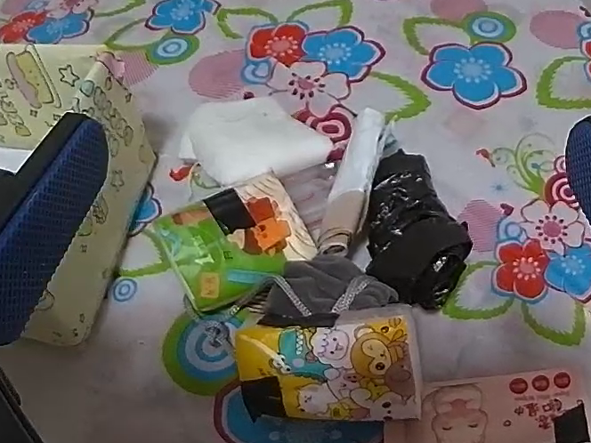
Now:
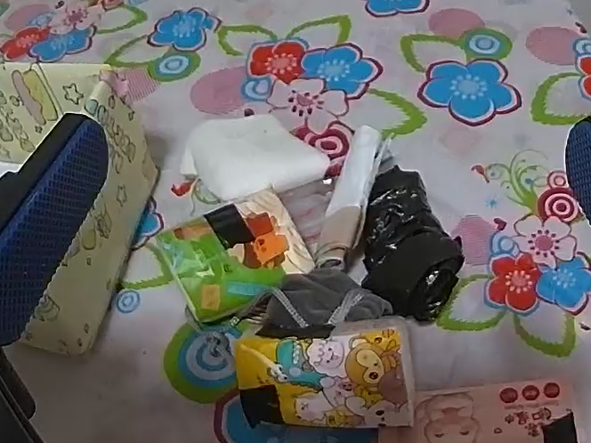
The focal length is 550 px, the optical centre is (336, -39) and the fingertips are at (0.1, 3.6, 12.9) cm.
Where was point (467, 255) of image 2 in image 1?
[475, 241]
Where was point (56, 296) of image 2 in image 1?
[53, 288]
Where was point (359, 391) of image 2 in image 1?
[364, 383]
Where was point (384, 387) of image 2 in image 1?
[391, 378]
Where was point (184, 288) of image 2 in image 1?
[182, 276]
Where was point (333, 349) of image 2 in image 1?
[337, 339]
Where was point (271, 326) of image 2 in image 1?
[273, 315]
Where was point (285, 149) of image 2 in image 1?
[286, 133]
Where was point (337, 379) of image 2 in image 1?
[342, 370]
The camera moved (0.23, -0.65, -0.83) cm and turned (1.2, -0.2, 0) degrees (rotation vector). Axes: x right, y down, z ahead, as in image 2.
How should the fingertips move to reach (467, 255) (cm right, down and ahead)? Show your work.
Same point in image 1: (475, 241)
Lens distortion: too large to triangulate
Depth: about 27.6 cm
Right of the camera: about 7.5 cm
Down from the camera: about 16.9 cm
Offset = (right, down, depth) - fingertips = (7.5, 16.9, 27.6) - (0.1, 3.6, 12.9) = (7.4, 13.3, 14.7) cm
Between the fingers? no
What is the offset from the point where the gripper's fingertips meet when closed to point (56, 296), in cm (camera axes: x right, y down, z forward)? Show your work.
Same point in image 1: (53, 288)
Lens distortion: too large to triangulate
Depth: about 19.8 cm
Right of the camera: about -13.2 cm
Down from the camera: about 15.8 cm
Offset = (right, down, depth) - fingertips = (-13.2, 15.8, 19.8) - (0.1, 3.6, 12.9) = (-13.3, 12.2, 6.9) cm
Between the fingers? no
